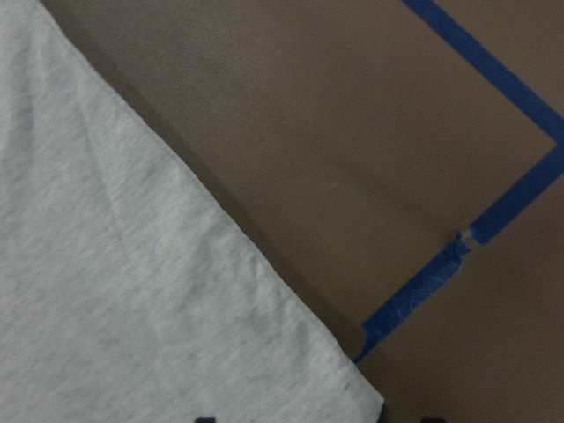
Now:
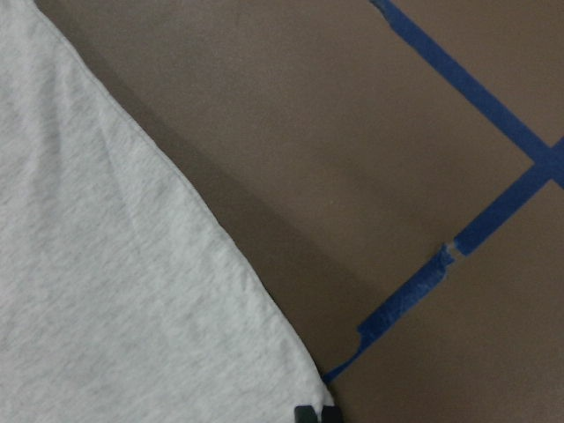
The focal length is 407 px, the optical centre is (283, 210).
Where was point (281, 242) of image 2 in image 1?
[278, 229]
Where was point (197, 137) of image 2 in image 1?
[186, 113]
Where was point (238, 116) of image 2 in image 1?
[232, 91]
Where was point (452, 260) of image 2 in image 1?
[468, 250]
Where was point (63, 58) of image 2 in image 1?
[39, 26]
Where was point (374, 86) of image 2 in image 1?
[381, 60]
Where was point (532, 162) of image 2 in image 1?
[555, 143]
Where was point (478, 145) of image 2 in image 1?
[495, 125]
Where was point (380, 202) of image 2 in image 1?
[388, 185]
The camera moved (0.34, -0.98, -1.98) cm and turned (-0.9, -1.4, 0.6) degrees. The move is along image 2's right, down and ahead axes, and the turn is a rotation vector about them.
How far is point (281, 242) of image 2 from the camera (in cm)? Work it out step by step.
In image 1: (278, 229)
Lens distortion: small
Without the rotation = (278, 229) rotated by (0.9, 1.4, -0.6) degrees = (288, 223)
Disparity in y = 223 - 242 = -19 px
Pixels from centre = 223 - 210 = 13 px
Depth = (focal length * move down - pixels from centre * move ahead) / disparity = (407 * (-0.98) - 13 * (-1.98)) / (-19) = (-398.86 - (-25.74)) / (-19) = -373.12 / (-19) = 19.6 cm
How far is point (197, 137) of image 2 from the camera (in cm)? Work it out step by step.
In image 1: (186, 113)
Lens distortion: small
Without the rotation = (186, 113) rotated by (0.9, 1.4, -0.6) degrees = (195, 108)
Disparity in y = 108 - 137 = -29 px
Pixels from centre = 108 - 210 = -102 px
Depth = (focal length * move down - pixels from centre * move ahead) / disparity = (407 * (-0.98) - (-102) * (-1.98)) / (-29) = (-398.86 - 201.96) / (-29) = -600.82 / (-29) = 20.7 cm
